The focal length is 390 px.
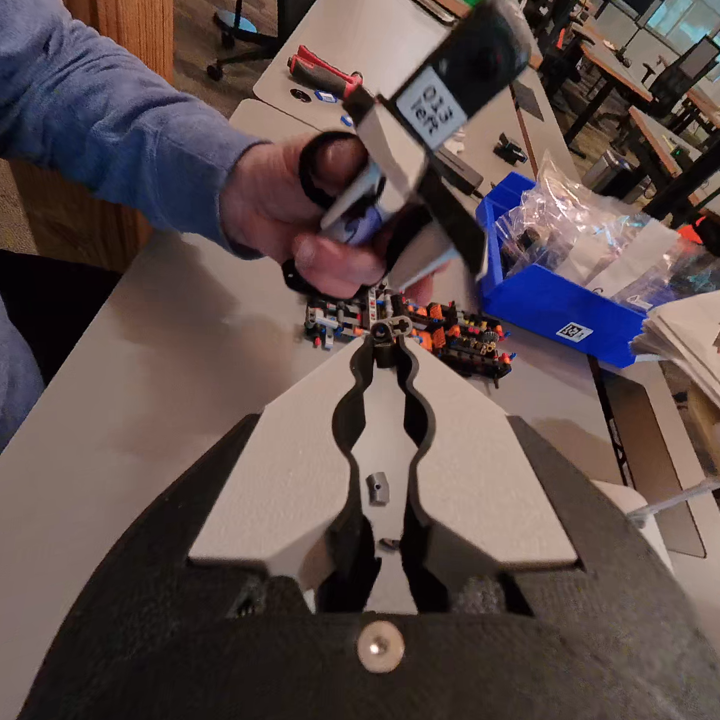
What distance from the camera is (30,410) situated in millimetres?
304

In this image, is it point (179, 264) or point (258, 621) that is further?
point (179, 264)

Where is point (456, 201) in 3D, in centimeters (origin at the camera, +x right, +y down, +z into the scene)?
(5.1, -8.0, 20.0)

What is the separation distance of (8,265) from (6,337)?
0.197 meters

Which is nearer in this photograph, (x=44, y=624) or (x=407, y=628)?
(x=407, y=628)

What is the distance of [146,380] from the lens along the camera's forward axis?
0.320 meters

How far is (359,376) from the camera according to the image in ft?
0.366

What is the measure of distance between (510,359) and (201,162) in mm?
368

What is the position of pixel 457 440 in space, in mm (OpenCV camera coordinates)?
(22, 18, 85)

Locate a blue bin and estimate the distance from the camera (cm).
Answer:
[560, 314], 50.8 cm

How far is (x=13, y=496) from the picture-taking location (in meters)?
0.252

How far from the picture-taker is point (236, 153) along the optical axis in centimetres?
29.5

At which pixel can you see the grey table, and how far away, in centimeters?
(146, 389), 31.6 centimeters

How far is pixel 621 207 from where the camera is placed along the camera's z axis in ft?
1.337

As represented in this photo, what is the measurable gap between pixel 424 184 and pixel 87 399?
276 mm

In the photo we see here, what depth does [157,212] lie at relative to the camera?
0.337 m

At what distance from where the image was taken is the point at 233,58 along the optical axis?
2070mm
